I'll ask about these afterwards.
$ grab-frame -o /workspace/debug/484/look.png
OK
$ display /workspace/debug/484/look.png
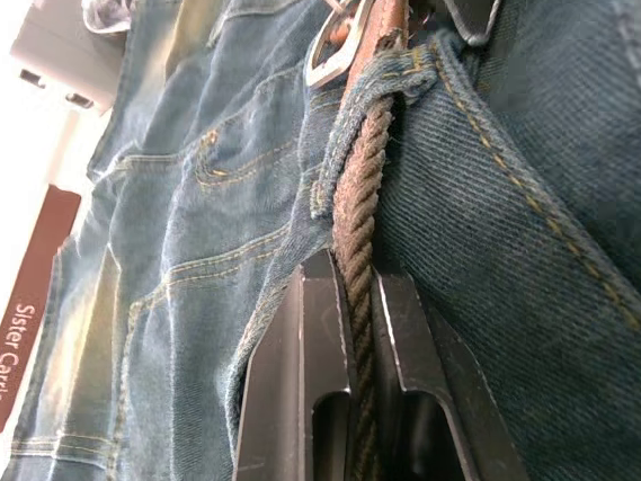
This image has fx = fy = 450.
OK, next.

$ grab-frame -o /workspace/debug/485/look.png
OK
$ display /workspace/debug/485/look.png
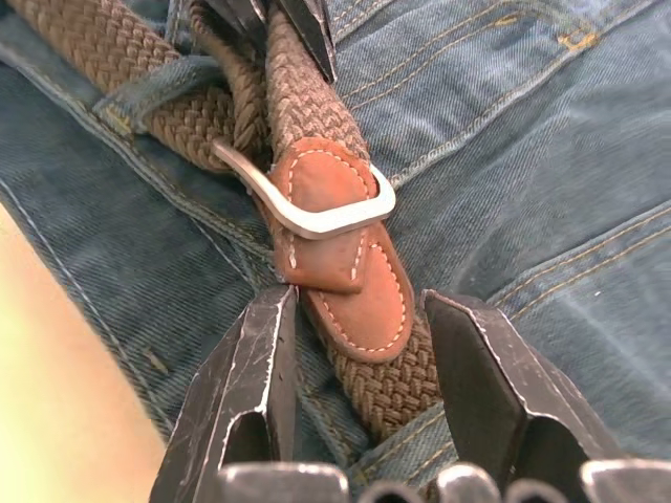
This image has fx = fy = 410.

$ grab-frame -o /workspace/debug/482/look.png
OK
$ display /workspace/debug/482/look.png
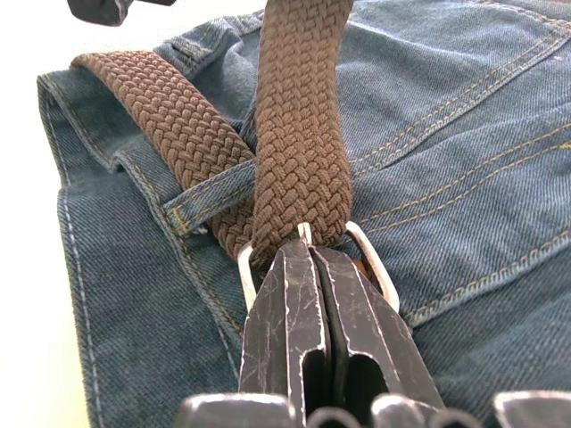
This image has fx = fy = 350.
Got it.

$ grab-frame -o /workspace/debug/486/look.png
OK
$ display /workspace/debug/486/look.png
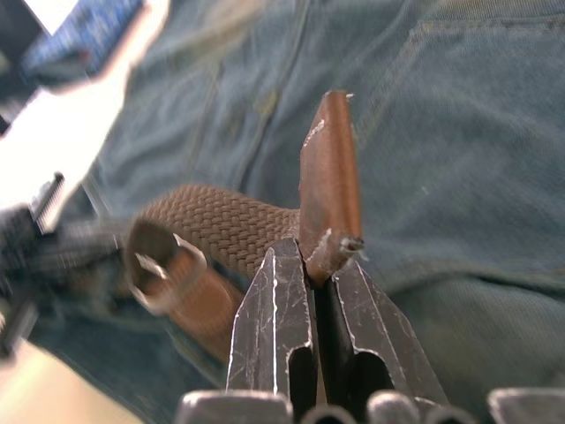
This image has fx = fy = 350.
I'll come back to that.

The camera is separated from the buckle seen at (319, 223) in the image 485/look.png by 10 centimeters.
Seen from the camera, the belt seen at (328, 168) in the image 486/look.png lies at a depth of 7 centimeters.
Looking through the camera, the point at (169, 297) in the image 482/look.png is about 11 centimeters away.
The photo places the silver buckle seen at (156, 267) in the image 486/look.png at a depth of 19 centimeters.
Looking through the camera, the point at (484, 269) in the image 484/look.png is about 8 centimeters away.
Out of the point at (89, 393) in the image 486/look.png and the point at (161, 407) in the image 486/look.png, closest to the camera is the point at (161, 407) in the image 486/look.png.
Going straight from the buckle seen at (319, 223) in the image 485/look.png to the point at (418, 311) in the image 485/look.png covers 4 centimeters.
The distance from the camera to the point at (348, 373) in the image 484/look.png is 6 centimeters.
